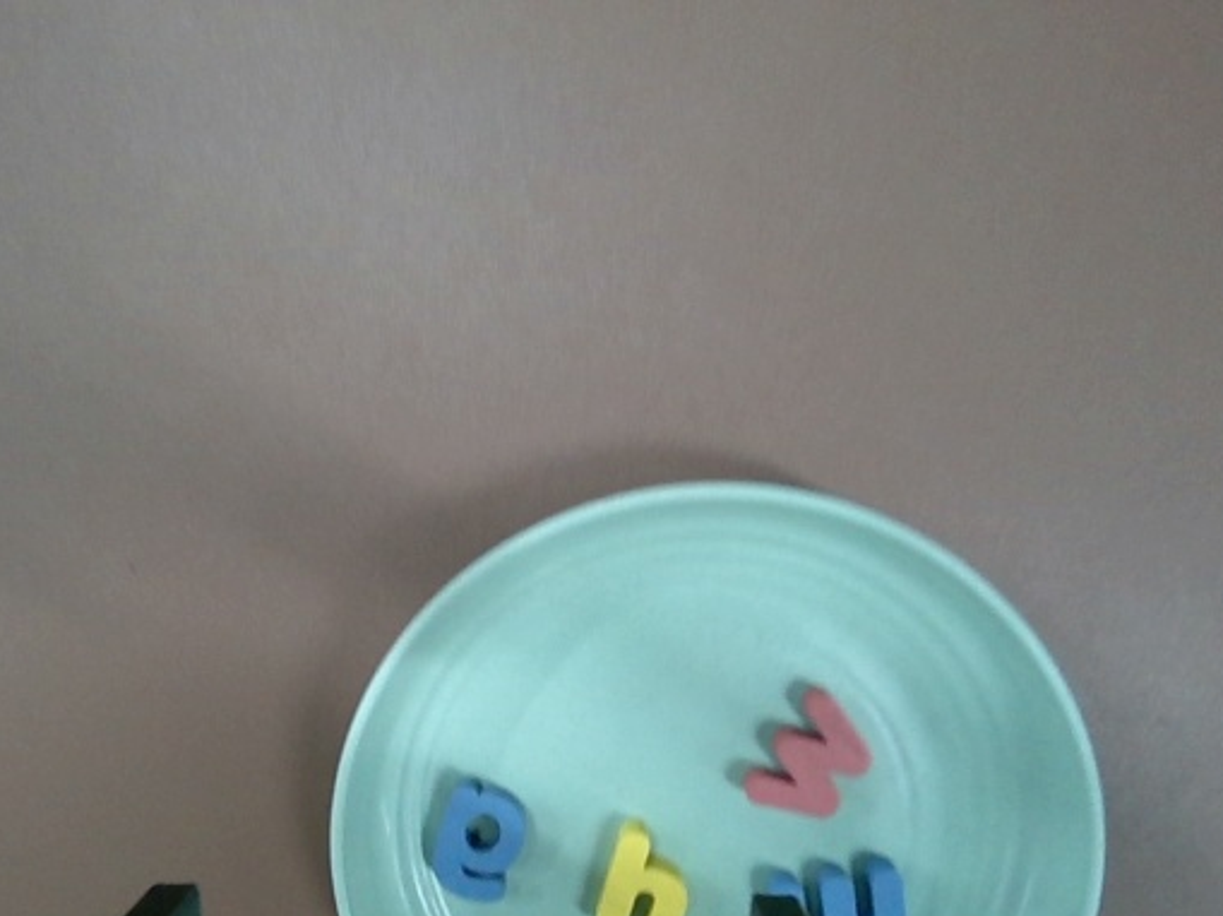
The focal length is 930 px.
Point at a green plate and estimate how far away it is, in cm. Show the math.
Location: (606, 671)
Opposite edges: (340, 907), (1079, 716)
Apparent size = √((1079 − 340)² + (907 − 716)²) = 763 px
Physical size ≈ 19.6 cm
Distance from the camera = focal length × physical size ÷ apparent size = 930 × 19.6 ÷ 763 = 23.9 cm
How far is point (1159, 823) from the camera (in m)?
0.26
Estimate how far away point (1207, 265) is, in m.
0.24
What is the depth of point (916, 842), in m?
0.26
